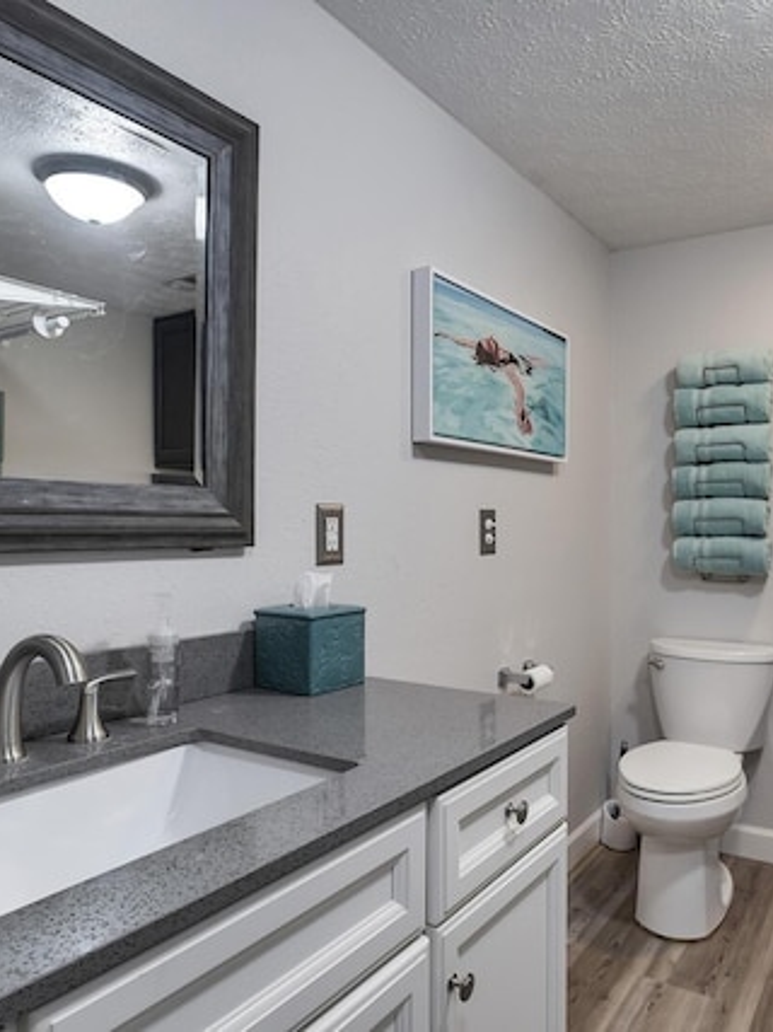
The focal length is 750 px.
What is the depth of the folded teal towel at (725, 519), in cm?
260.4
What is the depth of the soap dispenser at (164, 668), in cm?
117.7
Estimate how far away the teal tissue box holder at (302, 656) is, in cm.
135.4
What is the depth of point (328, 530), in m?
1.556
